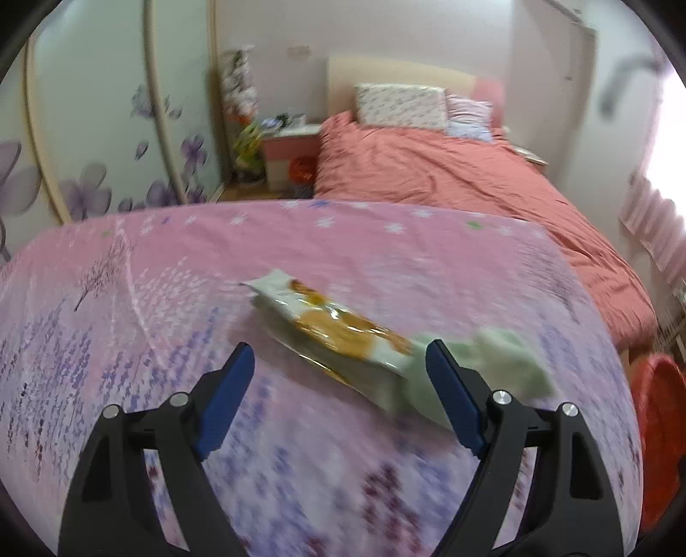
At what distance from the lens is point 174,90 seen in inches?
39.96

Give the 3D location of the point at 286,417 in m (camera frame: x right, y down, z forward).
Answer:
(-0.034, 0.084, 0.143)

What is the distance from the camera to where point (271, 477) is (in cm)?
11.5

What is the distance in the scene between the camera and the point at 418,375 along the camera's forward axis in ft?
0.49

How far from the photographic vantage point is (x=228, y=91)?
4.673ft

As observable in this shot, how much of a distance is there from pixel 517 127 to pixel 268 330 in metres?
2.71

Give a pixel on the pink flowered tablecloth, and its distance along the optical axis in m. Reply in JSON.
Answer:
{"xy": [172, 279], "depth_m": 0.225}

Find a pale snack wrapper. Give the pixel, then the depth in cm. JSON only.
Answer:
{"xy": [326, 321], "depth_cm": 18.1}

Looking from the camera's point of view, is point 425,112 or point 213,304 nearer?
point 213,304

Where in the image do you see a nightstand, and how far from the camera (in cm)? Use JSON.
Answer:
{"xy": [292, 150], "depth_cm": 164.7}

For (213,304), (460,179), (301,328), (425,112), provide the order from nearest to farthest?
1. (301,328)
2. (213,304)
3. (460,179)
4. (425,112)

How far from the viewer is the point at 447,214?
31.0cm

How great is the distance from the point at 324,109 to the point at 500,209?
5.050 feet

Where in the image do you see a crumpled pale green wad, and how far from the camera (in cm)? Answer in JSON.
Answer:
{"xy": [502, 360], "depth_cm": 15.6}

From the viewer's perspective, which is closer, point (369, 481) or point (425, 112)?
point (369, 481)

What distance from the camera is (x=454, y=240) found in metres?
0.27

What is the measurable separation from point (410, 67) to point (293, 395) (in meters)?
2.16

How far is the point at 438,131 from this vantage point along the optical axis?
1571 millimetres

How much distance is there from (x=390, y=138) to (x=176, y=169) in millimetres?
1295

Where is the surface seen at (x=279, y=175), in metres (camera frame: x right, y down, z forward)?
(-0.449, -0.755, 1.777)

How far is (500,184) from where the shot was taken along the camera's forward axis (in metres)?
1.05
